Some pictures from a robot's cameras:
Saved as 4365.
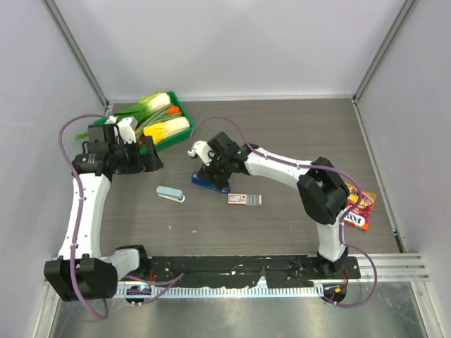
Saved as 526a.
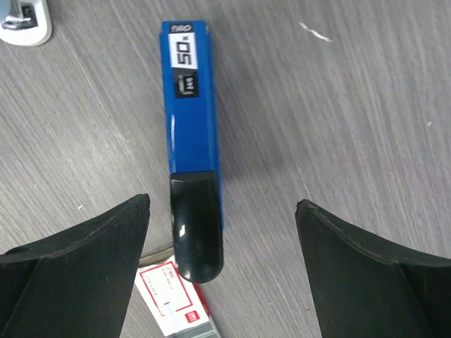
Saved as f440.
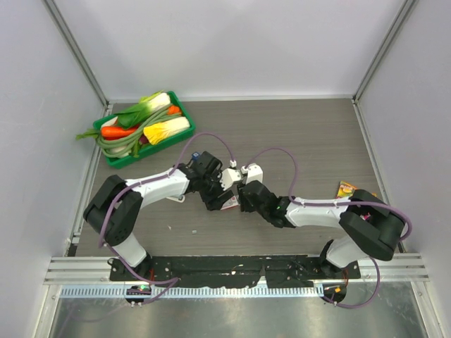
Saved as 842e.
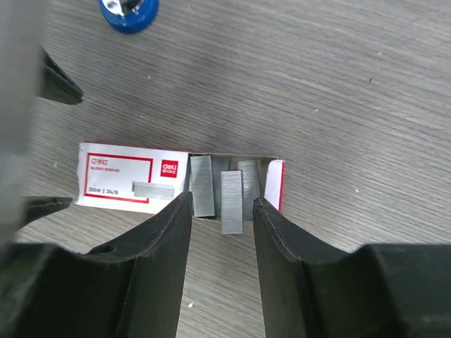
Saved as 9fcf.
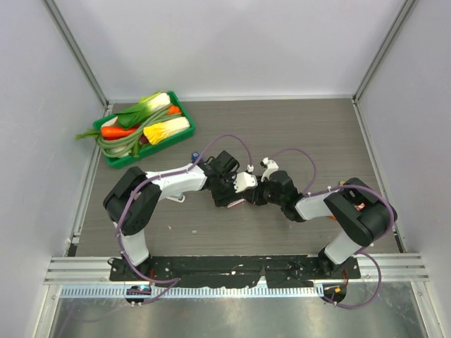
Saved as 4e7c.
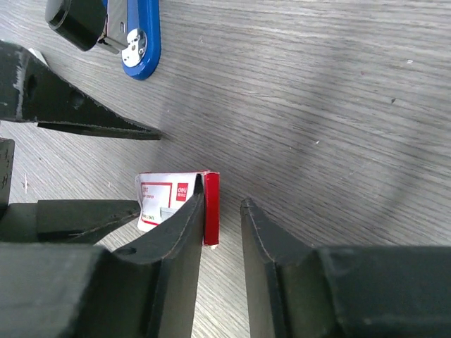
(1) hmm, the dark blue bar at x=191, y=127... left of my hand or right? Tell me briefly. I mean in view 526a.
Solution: left
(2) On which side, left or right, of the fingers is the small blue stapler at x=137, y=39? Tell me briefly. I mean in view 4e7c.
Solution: Left for the small blue stapler at x=137, y=39.
